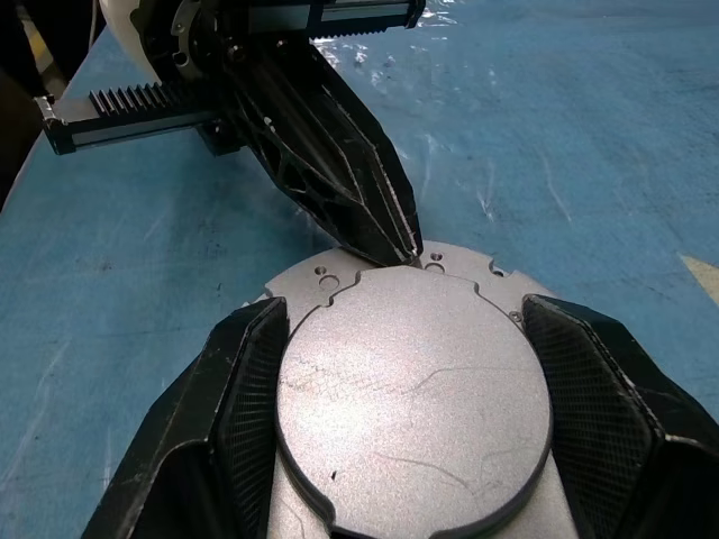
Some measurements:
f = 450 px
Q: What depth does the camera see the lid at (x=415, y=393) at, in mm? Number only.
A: 80
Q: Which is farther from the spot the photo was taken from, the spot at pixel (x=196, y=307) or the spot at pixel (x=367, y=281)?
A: spot at pixel (x=196, y=307)
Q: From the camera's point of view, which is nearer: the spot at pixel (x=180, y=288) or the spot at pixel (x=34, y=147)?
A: spot at pixel (x=180, y=288)
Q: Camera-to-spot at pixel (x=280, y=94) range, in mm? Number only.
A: 112
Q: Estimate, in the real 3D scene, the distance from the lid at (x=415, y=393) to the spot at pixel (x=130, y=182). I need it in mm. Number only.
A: 150
